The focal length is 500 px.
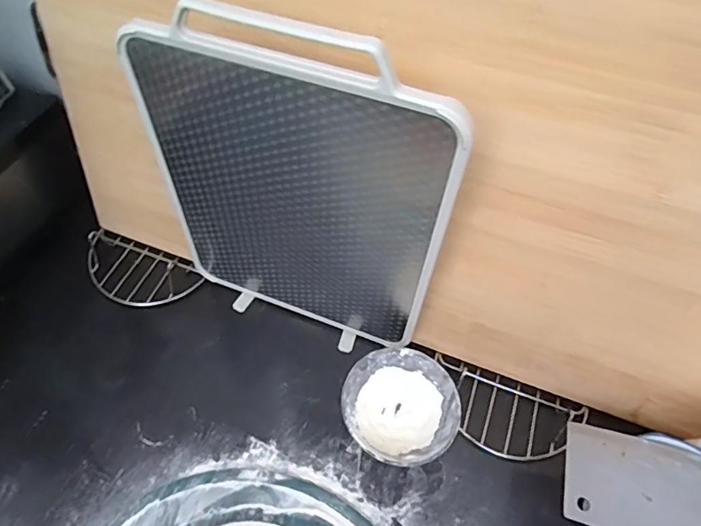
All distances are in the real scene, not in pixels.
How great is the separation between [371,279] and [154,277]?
310mm

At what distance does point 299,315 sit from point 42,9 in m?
0.43

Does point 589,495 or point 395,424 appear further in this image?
point 395,424

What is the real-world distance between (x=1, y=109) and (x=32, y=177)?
8.4cm

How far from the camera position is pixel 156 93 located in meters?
0.41

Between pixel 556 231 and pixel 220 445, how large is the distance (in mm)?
404

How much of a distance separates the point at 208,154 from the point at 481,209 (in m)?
0.25

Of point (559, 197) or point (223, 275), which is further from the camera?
point (223, 275)

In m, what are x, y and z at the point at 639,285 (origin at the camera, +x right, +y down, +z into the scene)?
(0.259, 0.020, 0.460)

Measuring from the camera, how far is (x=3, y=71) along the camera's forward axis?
0.59 metres

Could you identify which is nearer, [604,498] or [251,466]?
[604,498]

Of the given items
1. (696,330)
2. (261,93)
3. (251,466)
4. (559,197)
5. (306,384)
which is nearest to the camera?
(261,93)

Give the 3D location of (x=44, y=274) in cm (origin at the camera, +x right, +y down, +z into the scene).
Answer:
(-42.2, 1.6, 68.0)

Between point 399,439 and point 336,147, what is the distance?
323 mm

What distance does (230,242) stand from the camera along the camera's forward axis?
57.1 cm

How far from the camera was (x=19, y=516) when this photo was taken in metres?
0.49

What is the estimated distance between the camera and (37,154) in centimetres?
61.5

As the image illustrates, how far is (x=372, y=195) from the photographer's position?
16.46 inches

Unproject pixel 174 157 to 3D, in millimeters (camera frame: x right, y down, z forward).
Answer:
(-170, -102, 477)

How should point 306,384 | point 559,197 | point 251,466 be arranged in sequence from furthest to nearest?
point 306,384, point 251,466, point 559,197

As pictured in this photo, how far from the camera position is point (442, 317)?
1.853 feet

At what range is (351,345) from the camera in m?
0.61

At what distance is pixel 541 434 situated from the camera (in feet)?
1.86
